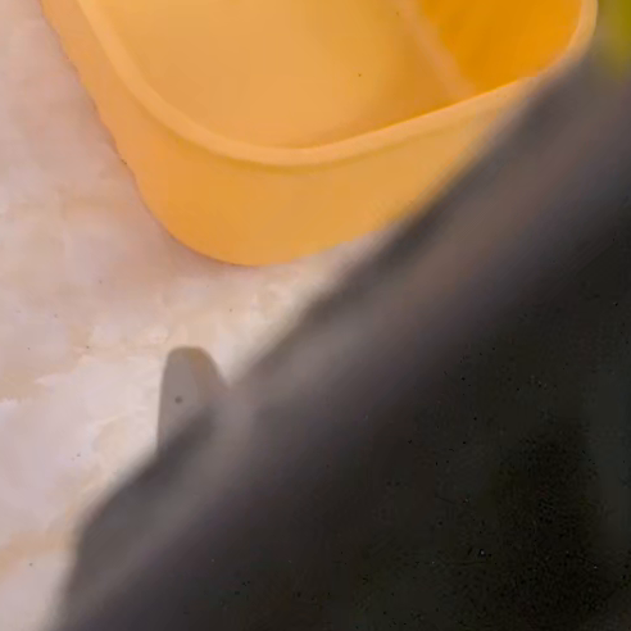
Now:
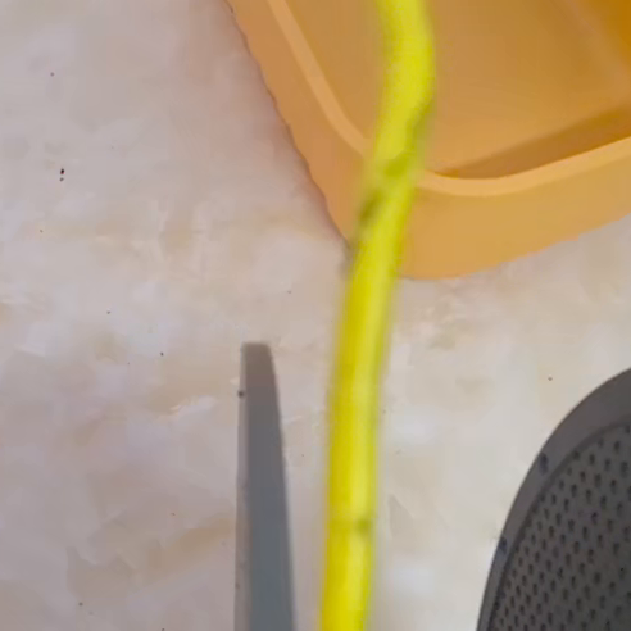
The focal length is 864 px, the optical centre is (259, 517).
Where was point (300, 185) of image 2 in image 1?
[109, 164]
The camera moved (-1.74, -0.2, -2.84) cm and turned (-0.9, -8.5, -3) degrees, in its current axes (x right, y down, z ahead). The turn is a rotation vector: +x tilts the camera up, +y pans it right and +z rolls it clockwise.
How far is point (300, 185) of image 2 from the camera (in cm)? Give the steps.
Match in image 1: (109, 164)
Lens distortion: small, but non-square pixels can throw off triangulation
Estimated depth ≈ 34.0 cm
